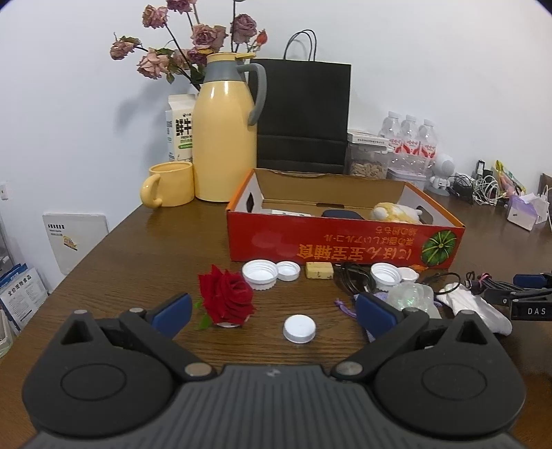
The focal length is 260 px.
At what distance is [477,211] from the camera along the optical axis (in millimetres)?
583

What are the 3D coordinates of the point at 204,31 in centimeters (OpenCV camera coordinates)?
(-14.4, -41.1, 40.1)

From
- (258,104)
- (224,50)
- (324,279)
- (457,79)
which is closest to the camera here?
(324,279)

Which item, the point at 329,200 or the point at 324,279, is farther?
the point at 329,200

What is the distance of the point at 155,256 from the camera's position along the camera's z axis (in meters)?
0.337

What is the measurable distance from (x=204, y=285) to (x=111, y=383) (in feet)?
0.575

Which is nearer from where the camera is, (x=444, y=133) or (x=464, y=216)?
(x=464, y=216)

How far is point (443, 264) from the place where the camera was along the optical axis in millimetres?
318

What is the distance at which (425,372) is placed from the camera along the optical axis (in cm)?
5.1

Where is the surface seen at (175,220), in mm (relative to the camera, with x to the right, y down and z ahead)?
(-181, -19, 448)

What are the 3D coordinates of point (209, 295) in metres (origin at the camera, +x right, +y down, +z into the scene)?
(-0.056, 0.056, 0.213)

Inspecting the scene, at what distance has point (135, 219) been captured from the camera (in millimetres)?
444

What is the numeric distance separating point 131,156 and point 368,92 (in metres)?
0.770

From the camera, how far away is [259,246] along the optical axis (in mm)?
316

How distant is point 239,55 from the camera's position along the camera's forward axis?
0.416 m

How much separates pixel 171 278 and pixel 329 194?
0.349 meters

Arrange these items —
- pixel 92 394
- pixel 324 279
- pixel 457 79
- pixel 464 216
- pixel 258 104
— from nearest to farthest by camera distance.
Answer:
pixel 92 394
pixel 324 279
pixel 258 104
pixel 464 216
pixel 457 79

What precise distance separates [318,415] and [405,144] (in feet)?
2.546

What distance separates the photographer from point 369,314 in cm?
12.2

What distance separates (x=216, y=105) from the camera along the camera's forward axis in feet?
1.453

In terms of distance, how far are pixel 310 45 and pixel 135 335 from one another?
2.540ft

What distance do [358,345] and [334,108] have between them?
21.26 inches

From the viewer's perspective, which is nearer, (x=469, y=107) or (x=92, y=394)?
(x=92, y=394)
